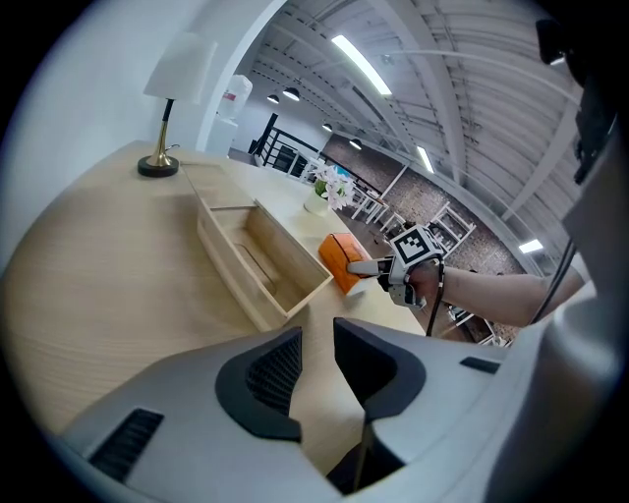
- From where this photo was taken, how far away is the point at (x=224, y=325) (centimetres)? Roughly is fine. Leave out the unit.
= 17
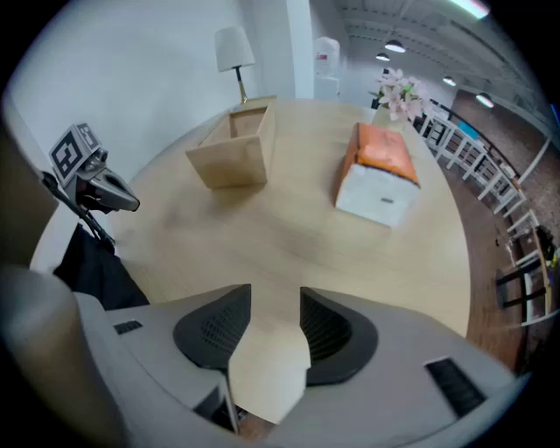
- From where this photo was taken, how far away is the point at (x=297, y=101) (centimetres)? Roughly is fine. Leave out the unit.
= 57
